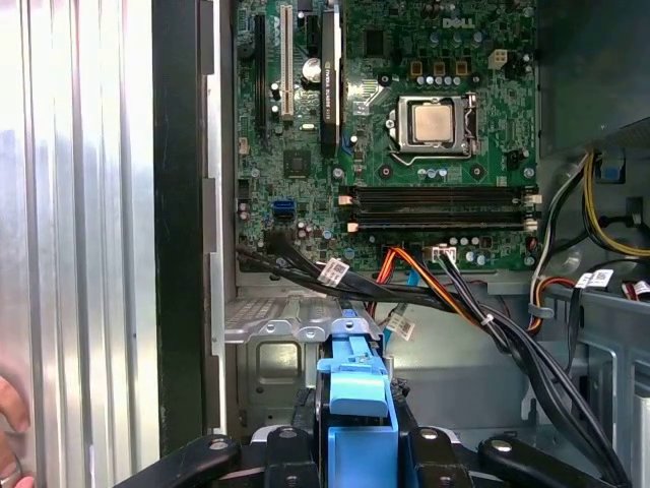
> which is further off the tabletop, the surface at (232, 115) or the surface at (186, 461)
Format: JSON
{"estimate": "surface at (186, 461)"}
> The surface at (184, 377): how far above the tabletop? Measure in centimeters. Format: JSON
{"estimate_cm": 17.4}
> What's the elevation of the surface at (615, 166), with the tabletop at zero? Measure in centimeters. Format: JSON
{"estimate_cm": 0.0}
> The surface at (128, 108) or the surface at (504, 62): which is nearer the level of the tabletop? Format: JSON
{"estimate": "surface at (128, 108)"}
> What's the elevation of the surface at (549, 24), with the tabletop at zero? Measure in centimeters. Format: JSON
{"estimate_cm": 1.7}
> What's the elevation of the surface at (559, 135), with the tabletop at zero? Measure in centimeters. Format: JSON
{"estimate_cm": 3.0}
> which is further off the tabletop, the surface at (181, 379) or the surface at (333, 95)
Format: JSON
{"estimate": "surface at (181, 379)"}
